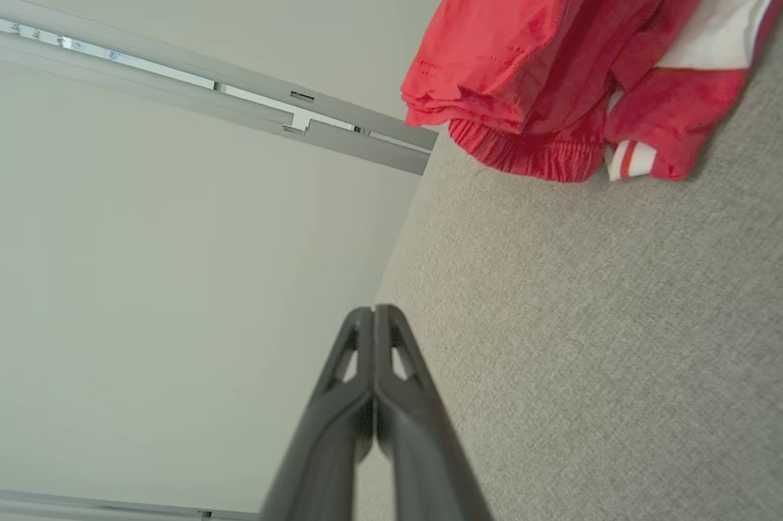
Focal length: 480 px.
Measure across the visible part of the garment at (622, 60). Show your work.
True span ≈ 15.0 cm
Opposite edges: (414, 60), (755, 60)
Span in the image = 755 - 414 = 341 px
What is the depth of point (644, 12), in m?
0.171
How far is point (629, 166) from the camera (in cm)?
18.9
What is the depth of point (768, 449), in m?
0.136
